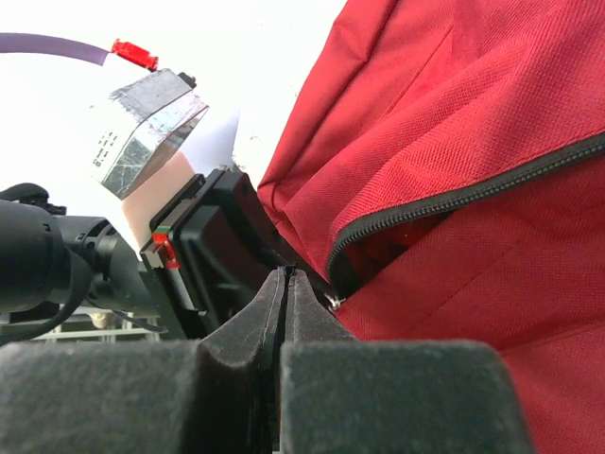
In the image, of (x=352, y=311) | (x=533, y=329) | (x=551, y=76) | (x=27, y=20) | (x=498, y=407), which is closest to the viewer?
(x=498, y=407)

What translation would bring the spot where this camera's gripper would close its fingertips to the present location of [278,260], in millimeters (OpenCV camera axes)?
(-9, -3, 55)

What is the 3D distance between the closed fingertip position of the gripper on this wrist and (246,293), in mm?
39

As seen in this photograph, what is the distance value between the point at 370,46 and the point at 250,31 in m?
0.446

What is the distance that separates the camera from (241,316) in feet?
0.315

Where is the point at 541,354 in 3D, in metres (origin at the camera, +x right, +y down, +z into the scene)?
(0.100, 0.053, 0.155)

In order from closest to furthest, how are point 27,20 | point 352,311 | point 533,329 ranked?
point 533,329 < point 352,311 < point 27,20

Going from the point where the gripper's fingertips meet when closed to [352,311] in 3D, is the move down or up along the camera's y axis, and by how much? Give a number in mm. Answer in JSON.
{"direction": "down", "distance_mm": 27}

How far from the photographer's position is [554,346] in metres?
0.152

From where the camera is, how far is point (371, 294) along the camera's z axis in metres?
0.205

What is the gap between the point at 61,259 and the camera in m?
0.195

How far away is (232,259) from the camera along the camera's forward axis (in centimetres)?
17.7

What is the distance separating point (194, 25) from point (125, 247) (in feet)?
1.693

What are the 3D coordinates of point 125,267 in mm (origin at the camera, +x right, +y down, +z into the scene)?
(-96, 20, 196)

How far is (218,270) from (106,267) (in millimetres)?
76

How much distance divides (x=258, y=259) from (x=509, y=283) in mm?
122

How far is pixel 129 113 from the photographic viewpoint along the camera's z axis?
5.17 inches

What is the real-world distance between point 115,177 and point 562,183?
17.0 centimetres

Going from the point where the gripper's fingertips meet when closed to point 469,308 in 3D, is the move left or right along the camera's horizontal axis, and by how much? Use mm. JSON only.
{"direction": "right", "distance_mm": 84}

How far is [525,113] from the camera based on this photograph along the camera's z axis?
0.126 m

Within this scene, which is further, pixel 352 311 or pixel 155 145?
pixel 352 311

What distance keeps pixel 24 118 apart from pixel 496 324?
675 millimetres

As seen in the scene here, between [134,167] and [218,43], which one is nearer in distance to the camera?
[134,167]

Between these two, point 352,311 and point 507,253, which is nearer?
point 507,253

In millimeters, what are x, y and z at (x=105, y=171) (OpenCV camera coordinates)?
(-79, -23, 145)

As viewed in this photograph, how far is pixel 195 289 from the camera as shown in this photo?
6.85 inches

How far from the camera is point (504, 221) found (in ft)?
0.515
